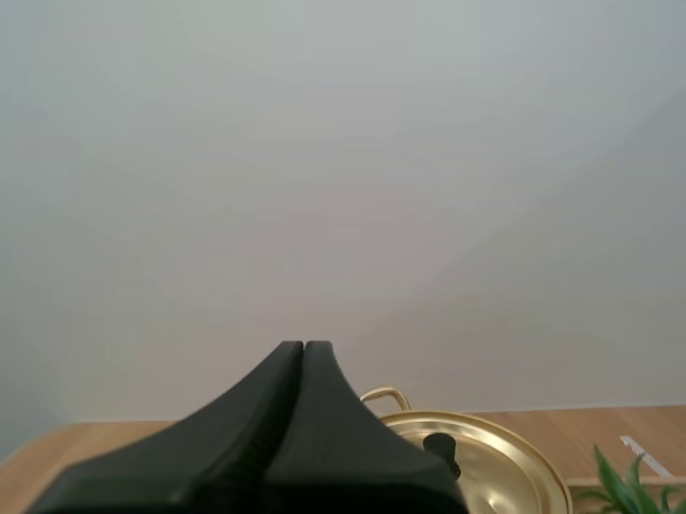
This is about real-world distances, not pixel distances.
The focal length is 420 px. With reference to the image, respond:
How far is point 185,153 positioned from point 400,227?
0.25 metres

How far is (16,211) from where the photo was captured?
460mm

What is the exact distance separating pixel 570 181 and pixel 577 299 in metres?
0.14

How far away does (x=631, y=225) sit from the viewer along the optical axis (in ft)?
1.53

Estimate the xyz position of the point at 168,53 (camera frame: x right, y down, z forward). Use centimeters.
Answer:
(-18.5, -20.4, 42.7)

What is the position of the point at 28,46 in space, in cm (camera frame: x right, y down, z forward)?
(-32.7, -21.0, 42.5)

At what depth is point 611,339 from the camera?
49.2 cm

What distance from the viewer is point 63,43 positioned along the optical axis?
424mm

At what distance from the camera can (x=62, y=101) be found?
0.44 m

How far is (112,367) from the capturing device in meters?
0.50

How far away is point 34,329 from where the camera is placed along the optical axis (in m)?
0.49

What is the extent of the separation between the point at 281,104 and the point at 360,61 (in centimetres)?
9.4

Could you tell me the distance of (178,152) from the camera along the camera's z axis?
44.8 centimetres

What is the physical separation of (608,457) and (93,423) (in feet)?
1.91

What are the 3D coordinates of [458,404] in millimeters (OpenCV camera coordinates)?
(134, 187, 508)

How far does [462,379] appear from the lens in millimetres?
502

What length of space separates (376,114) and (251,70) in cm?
13.8

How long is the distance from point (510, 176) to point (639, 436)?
1.039 ft
